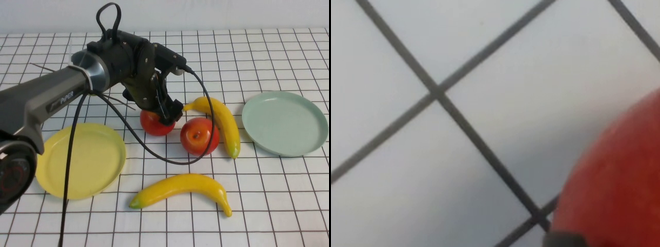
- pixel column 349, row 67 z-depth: 176mm.
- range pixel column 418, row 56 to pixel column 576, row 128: 42mm.
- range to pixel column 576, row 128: 168mm.
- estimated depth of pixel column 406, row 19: 174mm.
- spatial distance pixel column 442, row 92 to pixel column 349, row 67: 24mm.
